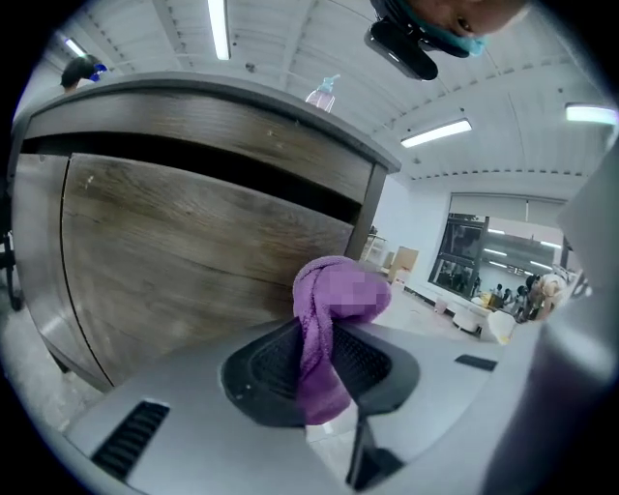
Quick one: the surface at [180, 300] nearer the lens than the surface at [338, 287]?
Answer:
nope
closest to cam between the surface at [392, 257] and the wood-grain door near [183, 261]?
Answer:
the wood-grain door near [183, 261]
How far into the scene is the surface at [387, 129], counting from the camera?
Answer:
199.7 cm
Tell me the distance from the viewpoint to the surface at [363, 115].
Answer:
201.8 cm
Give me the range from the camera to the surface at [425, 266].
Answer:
290.4 cm
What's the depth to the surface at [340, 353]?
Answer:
6.4 cm
